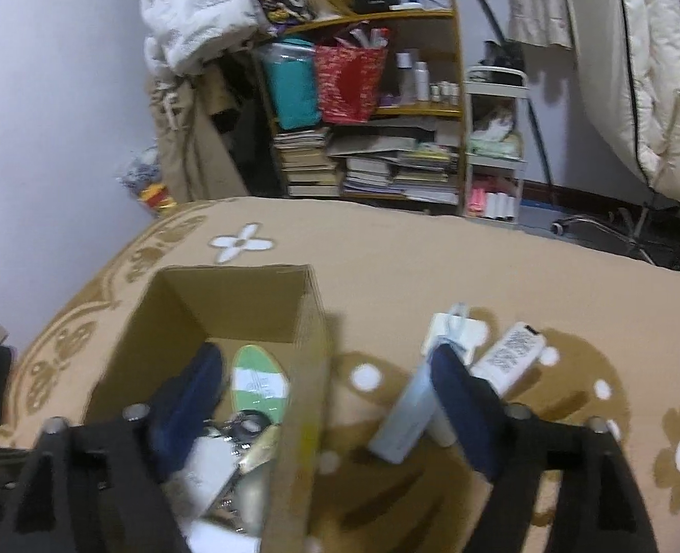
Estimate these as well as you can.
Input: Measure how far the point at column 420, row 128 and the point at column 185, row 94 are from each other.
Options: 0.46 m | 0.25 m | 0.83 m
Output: 0.83 m
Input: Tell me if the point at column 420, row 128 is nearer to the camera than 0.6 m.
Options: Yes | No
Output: No
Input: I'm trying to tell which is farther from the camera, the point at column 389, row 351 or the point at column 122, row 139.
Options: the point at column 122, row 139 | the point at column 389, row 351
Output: the point at column 122, row 139
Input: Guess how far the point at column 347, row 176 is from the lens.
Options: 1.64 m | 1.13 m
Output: 1.13 m
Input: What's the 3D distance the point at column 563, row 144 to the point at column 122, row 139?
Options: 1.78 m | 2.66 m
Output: 1.78 m
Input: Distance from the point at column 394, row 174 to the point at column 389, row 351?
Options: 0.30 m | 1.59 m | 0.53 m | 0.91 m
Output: 0.91 m
